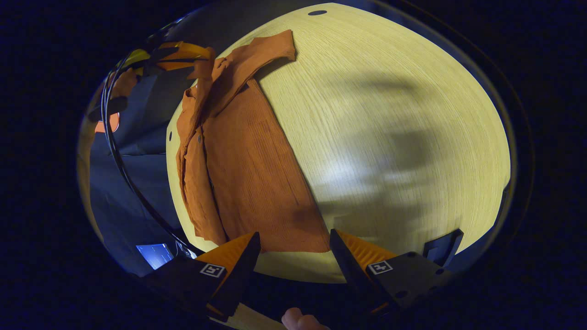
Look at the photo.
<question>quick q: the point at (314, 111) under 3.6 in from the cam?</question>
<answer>No.</answer>
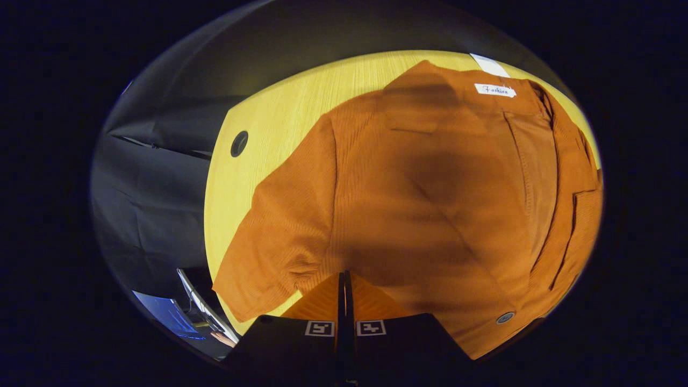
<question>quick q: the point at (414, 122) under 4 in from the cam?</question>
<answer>No.</answer>
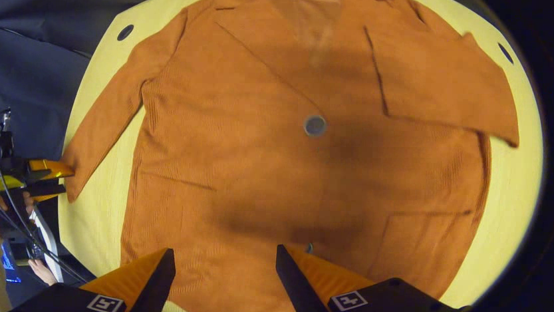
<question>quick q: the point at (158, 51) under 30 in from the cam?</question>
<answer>Yes.</answer>
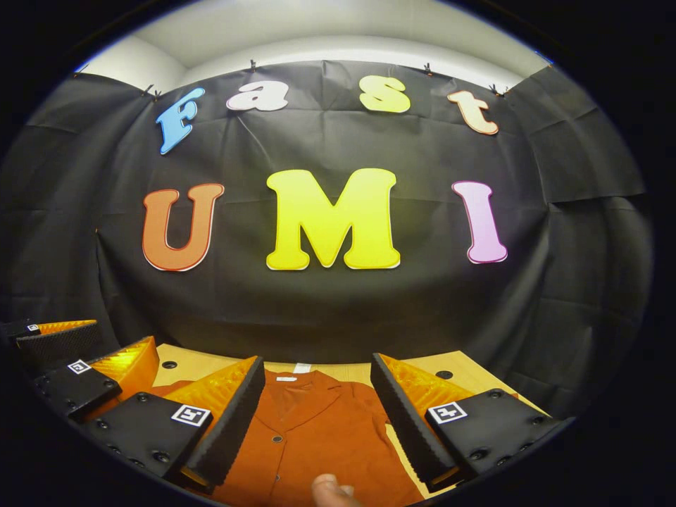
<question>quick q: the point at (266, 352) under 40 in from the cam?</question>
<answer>Yes.</answer>
